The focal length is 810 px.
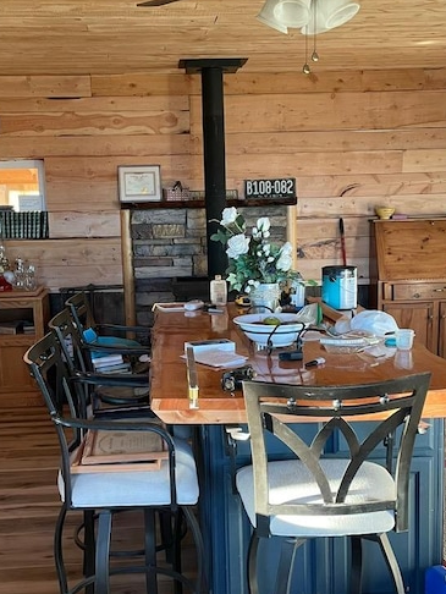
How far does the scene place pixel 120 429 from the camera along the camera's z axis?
8.04 feet

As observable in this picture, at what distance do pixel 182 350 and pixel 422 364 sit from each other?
0.90m

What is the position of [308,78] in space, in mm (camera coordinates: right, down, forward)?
(679, -1731, 6517)

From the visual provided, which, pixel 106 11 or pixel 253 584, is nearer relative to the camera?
pixel 253 584

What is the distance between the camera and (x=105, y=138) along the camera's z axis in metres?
6.43

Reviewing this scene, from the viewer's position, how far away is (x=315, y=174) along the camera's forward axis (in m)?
6.61

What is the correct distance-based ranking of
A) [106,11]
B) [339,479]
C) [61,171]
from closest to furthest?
[339,479] < [106,11] < [61,171]

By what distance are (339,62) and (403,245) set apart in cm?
149

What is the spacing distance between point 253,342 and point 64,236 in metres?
3.75

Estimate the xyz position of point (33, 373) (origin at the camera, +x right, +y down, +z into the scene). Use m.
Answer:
(-0.59, 0.24, 2.52)

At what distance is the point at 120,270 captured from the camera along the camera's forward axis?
6560 millimetres

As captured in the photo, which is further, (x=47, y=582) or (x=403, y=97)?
(x=403, y=97)

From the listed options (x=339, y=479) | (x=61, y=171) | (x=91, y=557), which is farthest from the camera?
(x=61, y=171)

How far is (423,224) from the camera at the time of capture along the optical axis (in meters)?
6.56

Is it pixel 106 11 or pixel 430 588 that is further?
pixel 106 11

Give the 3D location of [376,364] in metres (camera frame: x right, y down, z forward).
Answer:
(0.50, 0.22, 2.64)

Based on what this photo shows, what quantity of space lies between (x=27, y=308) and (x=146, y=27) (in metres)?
2.64

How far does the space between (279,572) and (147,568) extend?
0.78 m

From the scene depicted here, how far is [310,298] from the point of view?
4.13m

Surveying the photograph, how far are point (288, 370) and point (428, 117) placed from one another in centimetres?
463

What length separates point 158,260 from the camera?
638 centimetres

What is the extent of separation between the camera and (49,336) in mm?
2766

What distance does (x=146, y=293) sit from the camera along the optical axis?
6.41 m
